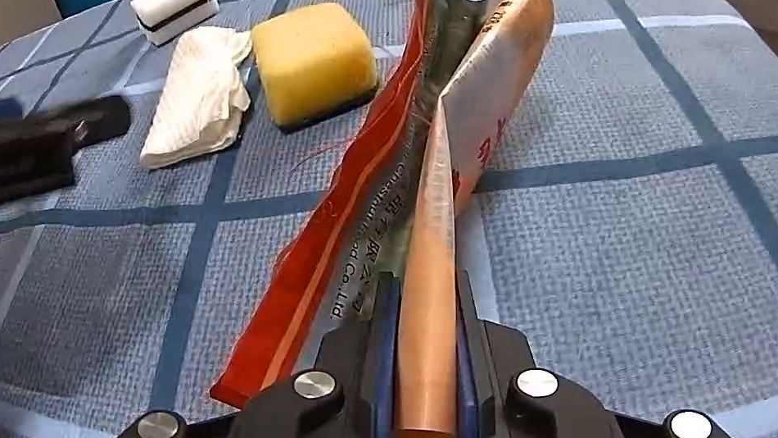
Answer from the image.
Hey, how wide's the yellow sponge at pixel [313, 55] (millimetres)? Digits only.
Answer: 52
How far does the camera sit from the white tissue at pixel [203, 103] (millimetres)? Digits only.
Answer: 229
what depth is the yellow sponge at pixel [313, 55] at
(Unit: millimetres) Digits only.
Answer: 218
